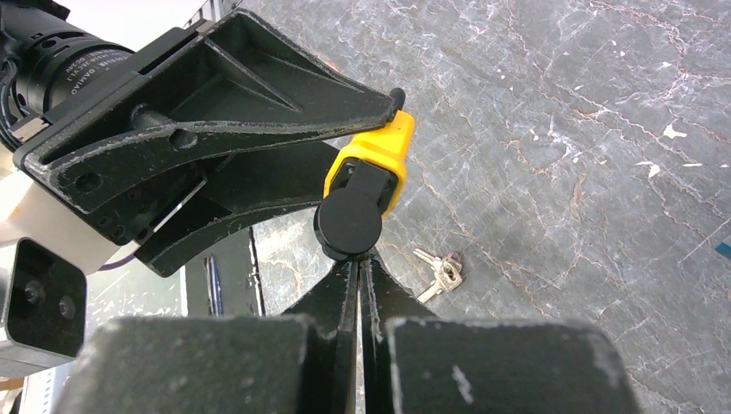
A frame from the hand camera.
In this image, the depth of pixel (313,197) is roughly 18 cm.
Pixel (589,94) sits 25 cm from the camera.
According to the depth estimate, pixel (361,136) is 15 cm from the camera.
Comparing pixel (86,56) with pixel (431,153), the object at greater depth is pixel (431,153).
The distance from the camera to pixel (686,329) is 19 cm.
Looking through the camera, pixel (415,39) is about 35 cm away.
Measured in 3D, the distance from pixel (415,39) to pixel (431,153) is 12 cm.
